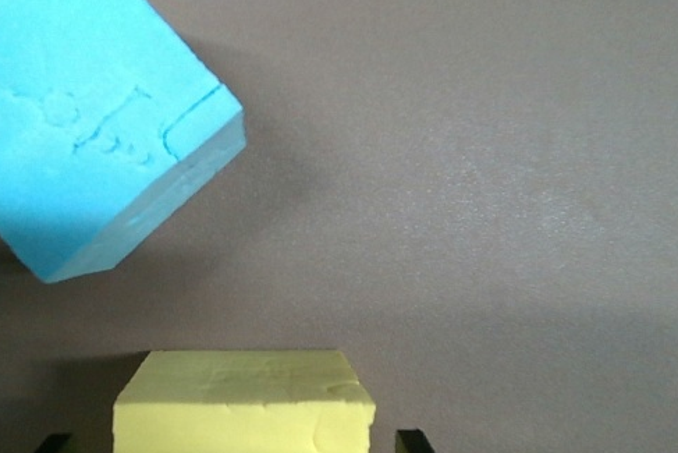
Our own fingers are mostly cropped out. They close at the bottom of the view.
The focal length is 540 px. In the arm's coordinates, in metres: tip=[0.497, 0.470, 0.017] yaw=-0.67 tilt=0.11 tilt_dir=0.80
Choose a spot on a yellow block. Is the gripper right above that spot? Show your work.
Yellow block: at (238, 443)
Where the gripper would land: (237, 438)
Offset right in the image ≈ 0.002 m
Offset up in the image ≈ 0.013 m
Image right, in the arm's axes = (cos(yaw), sin(yaw)) = (cos(-0.67), sin(-0.67)) = (0.784, -0.621)
Image up, in the arm's axes = (-sin(yaw), cos(yaw)) = (0.621, 0.784)
Move = offset right × image right + offset up × image up = 0.002 × (0.784, -0.621) + 0.013 × (0.621, 0.784) = (0.010, 0.009) m
Goal = tip + move = (0.497, 0.470) + (0.010, 0.009) = (0.507, 0.479) m
Distance to move = √(0.010² + 0.009²) = 0.013 m
Lined up (within 0.02 m)? 0.013 < 0.02, so yes
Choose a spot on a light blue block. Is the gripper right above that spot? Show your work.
Light blue block: at (61, 101)
Where the gripper would land: (237, 438)
Offset right in the image ≈ -0.036 m
Offset up in the image ≈ 0.092 m
Image right, in the arm's axes = (cos(yaw), sin(yaw)) = (cos(-0.67), sin(-0.67)) = (0.784, -0.621)
Image up, in the arm's axes = (-sin(yaw), cos(yaw)) = (0.621, 0.784)
Move = offset right × image right + offset up × image up = -0.036 × (0.784, -0.621) + 0.092 × (0.621, 0.784) = (0.029, 0.094) m
Goal = tip + move = (0.497, 0.470) + (0.029, 0.094) = (0.526, 0.564) m
Distance to move = √(0.029² + 0.094²) = 0.098 m
Lined up (within 0.02 m)? 0.098 ≥ 0.02, so no
